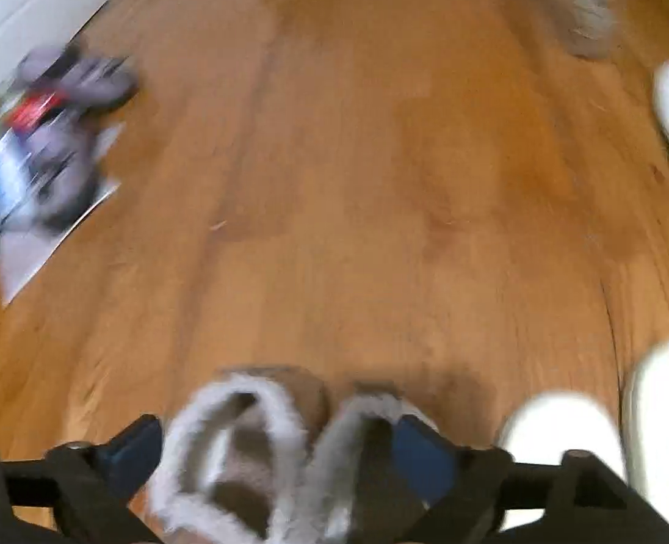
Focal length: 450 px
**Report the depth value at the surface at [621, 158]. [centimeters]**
~33 centimeters

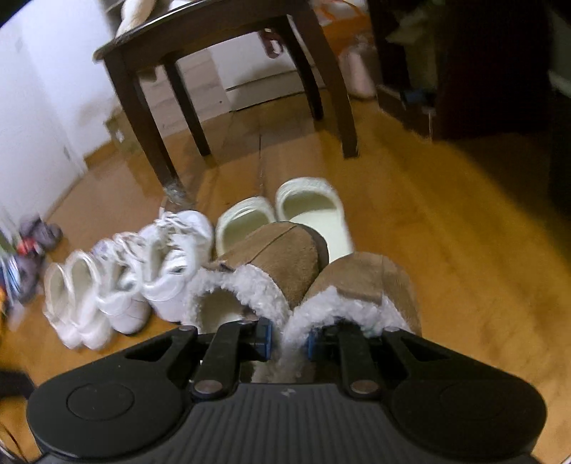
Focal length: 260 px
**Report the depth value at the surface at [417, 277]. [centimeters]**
~35 centimeters

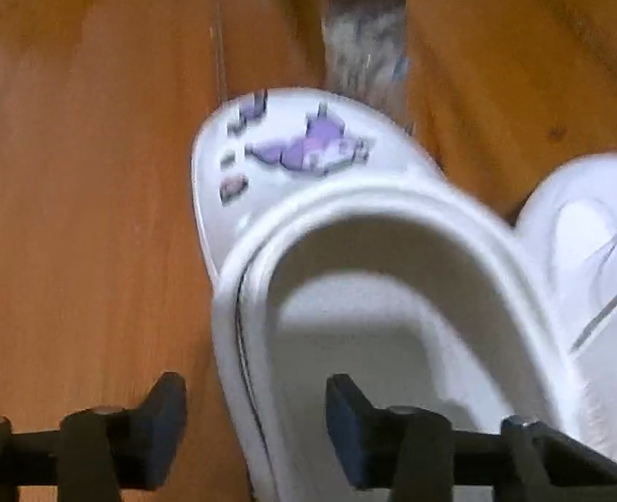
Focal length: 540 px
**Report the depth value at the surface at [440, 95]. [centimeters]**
~32 centimeters

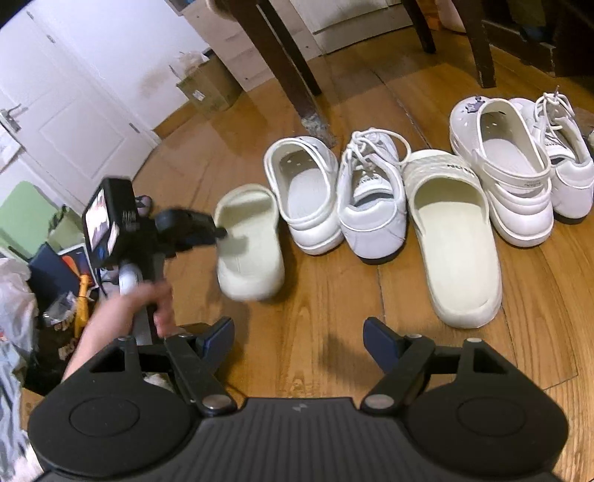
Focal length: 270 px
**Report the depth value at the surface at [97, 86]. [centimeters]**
~126 centimeters

